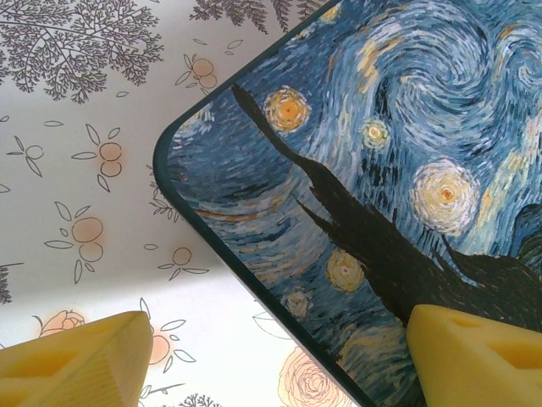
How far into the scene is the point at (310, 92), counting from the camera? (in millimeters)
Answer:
96
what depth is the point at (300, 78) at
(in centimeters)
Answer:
9.6
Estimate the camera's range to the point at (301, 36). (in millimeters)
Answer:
98
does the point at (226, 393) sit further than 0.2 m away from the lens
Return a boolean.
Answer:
false
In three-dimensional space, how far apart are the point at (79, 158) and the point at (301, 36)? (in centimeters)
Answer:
11.4
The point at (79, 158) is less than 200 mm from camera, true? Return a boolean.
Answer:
true
